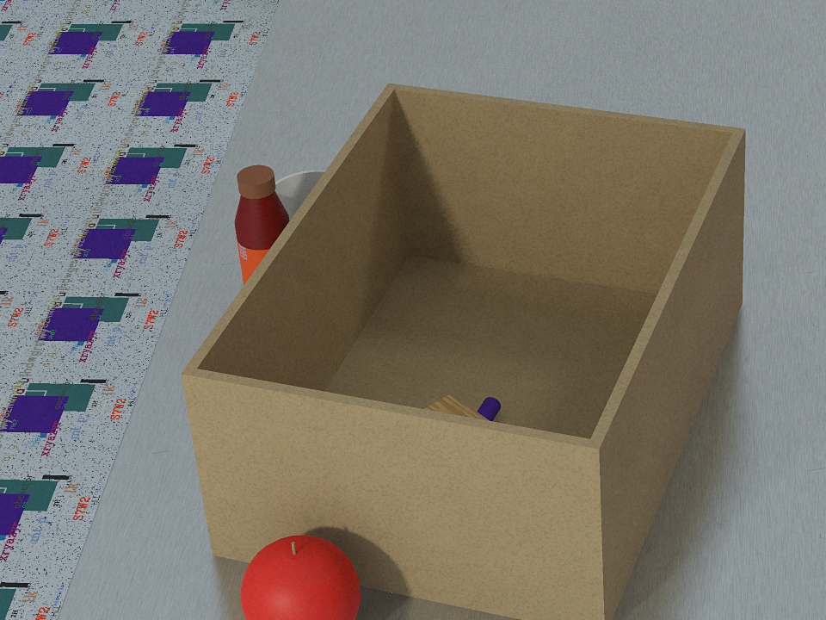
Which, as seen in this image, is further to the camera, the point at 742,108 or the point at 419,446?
the point at 742,108

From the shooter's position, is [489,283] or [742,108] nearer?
[489,283]

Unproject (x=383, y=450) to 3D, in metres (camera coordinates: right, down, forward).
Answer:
(-0.020, 0.095, 1.471)

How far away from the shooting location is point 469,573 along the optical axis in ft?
4.960

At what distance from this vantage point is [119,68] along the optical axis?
3468mm

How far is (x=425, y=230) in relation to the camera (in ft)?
6.099

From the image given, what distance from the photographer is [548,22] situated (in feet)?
7.213

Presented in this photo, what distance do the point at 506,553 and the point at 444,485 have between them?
2.62 inches

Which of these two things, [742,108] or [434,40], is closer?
[742,108]

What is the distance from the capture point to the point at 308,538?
1.497 meters

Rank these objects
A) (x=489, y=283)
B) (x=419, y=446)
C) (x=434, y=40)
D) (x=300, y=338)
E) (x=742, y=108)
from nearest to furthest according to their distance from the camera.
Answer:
(x=419, y=446), (x=300, y=338), (x=489, y=283), (x=742, y=108), (x=434, y=40)

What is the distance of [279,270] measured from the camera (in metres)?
1.612

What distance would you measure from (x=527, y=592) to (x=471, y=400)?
24.8cm

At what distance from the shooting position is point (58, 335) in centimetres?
290.1

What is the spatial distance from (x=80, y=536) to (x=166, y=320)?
0.804m

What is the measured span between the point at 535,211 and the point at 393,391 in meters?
0.202

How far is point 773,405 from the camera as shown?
1688mm

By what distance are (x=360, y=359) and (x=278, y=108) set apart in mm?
417

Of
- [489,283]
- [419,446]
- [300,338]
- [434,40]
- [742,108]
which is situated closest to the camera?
[419,446]

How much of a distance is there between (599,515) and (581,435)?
0.788 ft

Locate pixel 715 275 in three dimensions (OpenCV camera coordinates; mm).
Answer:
(233, -26, 1671)

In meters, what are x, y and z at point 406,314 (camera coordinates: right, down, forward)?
(-0.005, 0.004, 1.813)

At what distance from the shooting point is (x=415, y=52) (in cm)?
217.0
